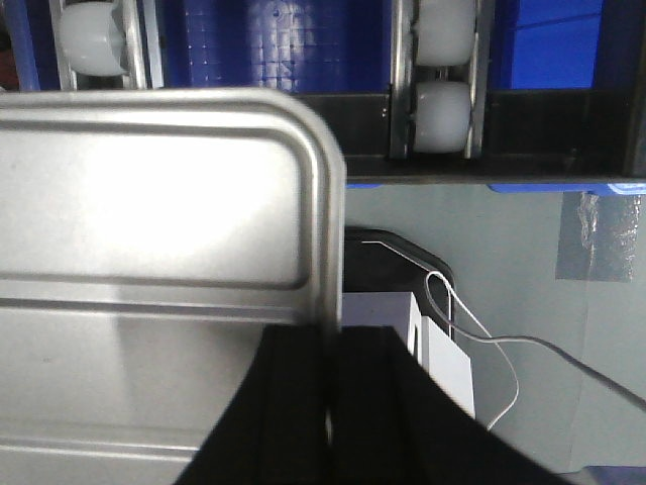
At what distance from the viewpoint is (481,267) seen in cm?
89.7

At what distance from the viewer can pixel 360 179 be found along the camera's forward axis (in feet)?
0.70

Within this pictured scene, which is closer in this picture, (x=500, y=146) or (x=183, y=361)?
(x=183, y=361)

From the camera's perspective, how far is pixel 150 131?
0.12 m

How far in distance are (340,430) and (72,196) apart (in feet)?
0.29

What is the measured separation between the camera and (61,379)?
0.14 metres

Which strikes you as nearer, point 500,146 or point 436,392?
point 436,392

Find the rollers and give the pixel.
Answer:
(444, 101)

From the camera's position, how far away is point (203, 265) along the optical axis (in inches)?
4.88

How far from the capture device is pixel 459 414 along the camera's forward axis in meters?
0.08

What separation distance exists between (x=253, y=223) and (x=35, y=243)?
2.18 inches

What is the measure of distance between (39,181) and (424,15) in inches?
6.04

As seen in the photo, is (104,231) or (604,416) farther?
(604,416)

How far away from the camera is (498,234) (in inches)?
34.61

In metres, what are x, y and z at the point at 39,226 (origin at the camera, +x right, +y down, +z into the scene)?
(-0.070, 0.000, 0.125)

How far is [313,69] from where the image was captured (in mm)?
717

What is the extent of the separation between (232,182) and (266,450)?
0.07 m

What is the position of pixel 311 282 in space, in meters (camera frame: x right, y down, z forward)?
(-0.003, 0.014, 0.123)

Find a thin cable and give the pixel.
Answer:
(472, 336)
